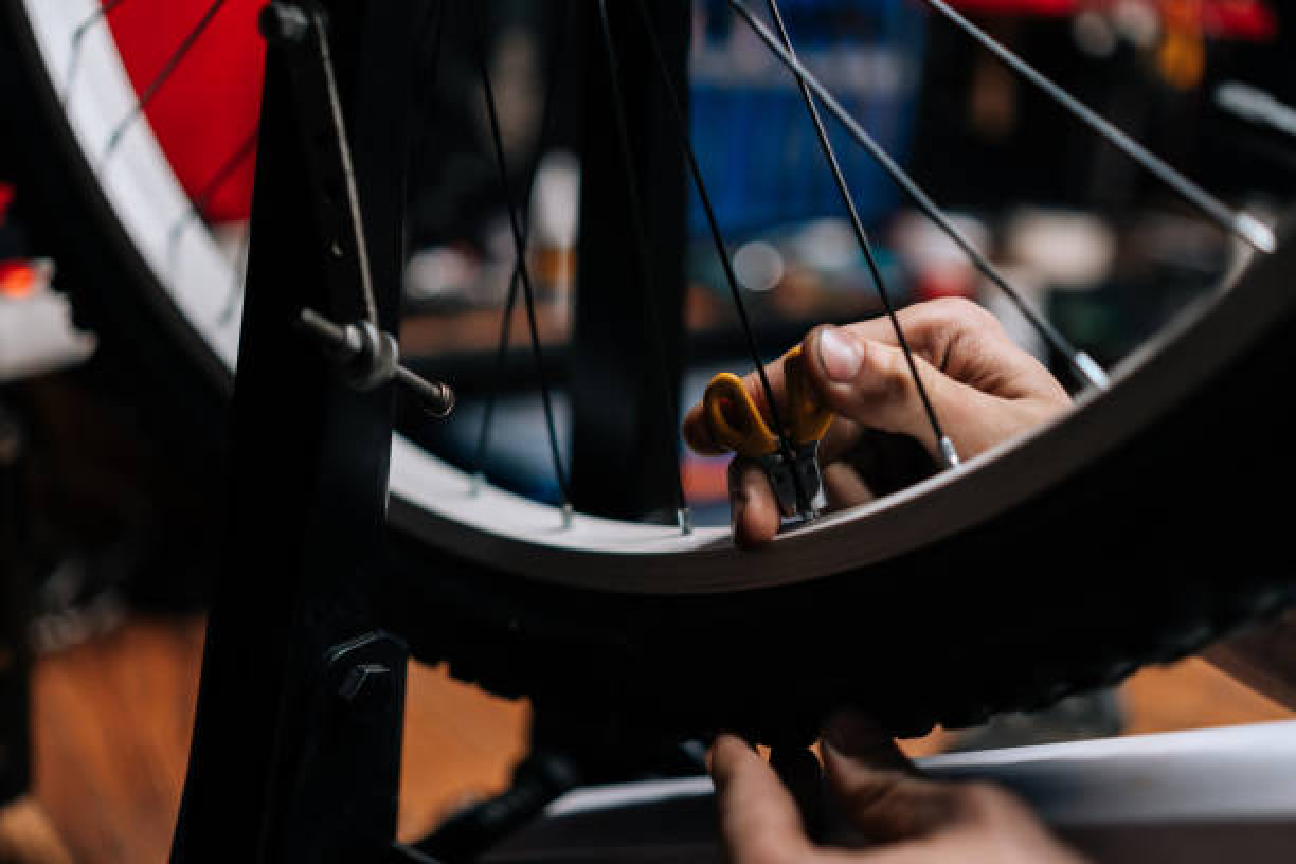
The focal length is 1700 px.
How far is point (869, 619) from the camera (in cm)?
41.9
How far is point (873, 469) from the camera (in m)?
0.500
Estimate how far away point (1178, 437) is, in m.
0.369
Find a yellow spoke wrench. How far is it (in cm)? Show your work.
Location: (767, 443)
Edges: (729, 373), (822, 509)
Apparent size = sqrt((822 - 729)^2 + (509 - 373)^2) = 165 px
True size ≈ 4.4 cm
Distance = focal length * true size / apparent size = 1700 * 4.4 / 165 = 45.3 cm
